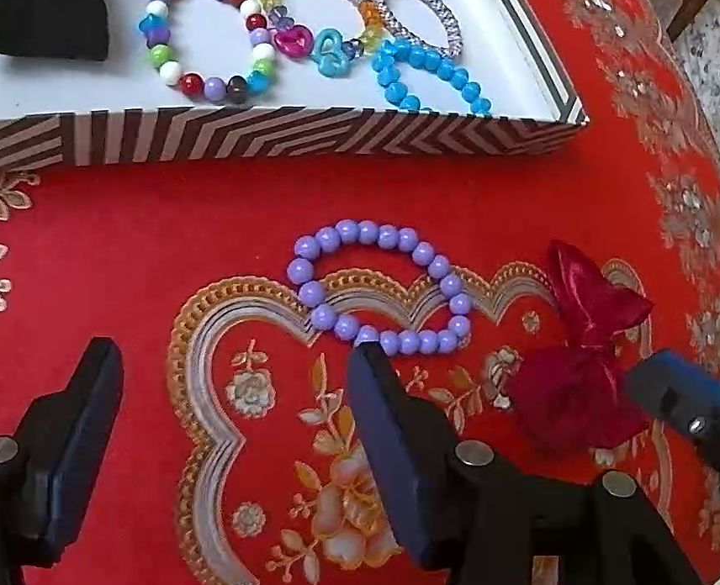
Measured from the camera, the spot at (371, 508) is 179 mm away.
Measured point to point, the spot at (335, 123) and the spot at (505, 309) are 115 mm apart.
In this image, the depth of the spot at (9, 65) is roughly 150 mm.
The spot at (335, 123) sits 176 mm from the camera.
